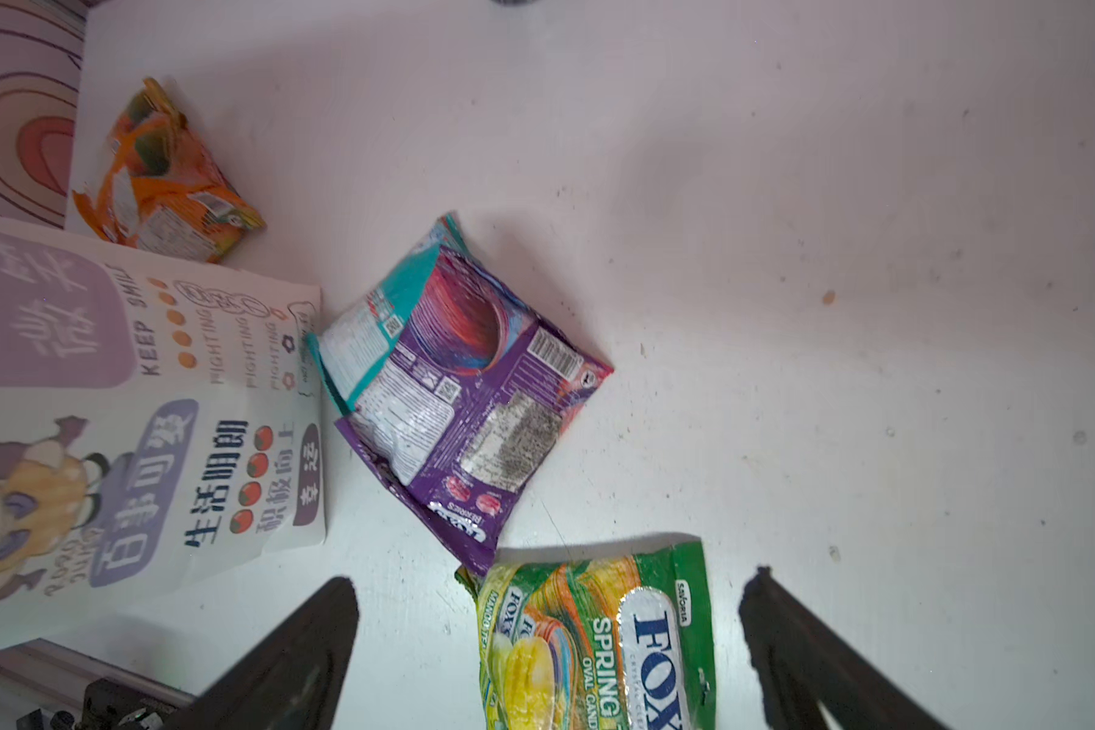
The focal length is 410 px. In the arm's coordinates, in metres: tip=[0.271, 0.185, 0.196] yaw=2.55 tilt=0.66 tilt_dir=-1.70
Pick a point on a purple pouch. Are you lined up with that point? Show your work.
Purple pouch: at (457, 379)
Going straight down, the gripper lands at: (629, 479)
Gap right in the picture: about -0.093 m
Gap up in the picture: about 0.059 m
Picture right, in the arm's axes = (cos(yaw), sin(yaw)) = (cos(2.55), sin(2.55)) = (-0.830, 0.558)
Picture up, in the arm's axes = (-sin(yaw), cos(yaw)) = (-0.558, -0.830)
Move = gap right * picture right + gap up * picture up = -0.093 * (-0.830, 0.558) + 0.059 * (-0.558, -0.830) = (0.044, -0.101) m
Goal = tip + move = (0.271, 0.185) + (0.044, -0.101) = (0.315, 0.084) m
Length of the move = sqrt(0.044^2 + (-0.101)^2) = 0.110 m
Lined up (within 0.02 m)? 0.110 >= 0.02, so no
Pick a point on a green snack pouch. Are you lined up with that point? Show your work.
Green snack pouch: at (595, 633)
Going straight down, the gripper lands at: (629, 479)
Gap right in the picture: about -0.019 m
Gap up in the picture: about -0.078 m
Picture right, in the arm's axes = (cos(yaw), sin(yaw)) = (cos(2.55), sin(2.55)) = (-0.830, 0.558)
Picture up, in the arm's axes = (-sin(yaw), cos(yaw)) = (-0.558, -0.830)
Move = gap right * picture right + gap up * picture up = -0.019 * (-0.830, 0.558) + (-0.078) * (-0.558, -0.830) = (0.059, 0.054) m
Goal = tip + move = (0.271, 0.185) + (0.059, 0.054) = (0.330, 0.239) m
Length of the move = sqrt(0.059^2 + 0.054^2) = 0.080 m
Lined up (within 0.02 m)? 0.080 >= 0.02, so no
